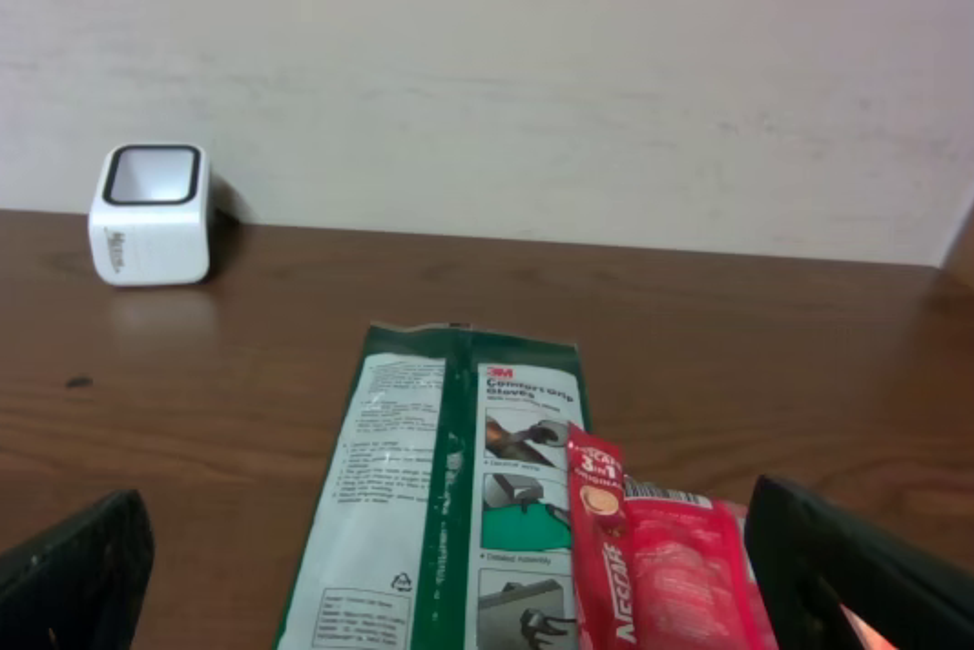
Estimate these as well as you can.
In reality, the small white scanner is 9 centimetres wide.
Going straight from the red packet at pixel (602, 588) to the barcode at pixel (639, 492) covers 6 centimetres.
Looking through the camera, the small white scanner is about 45 centimetres away.
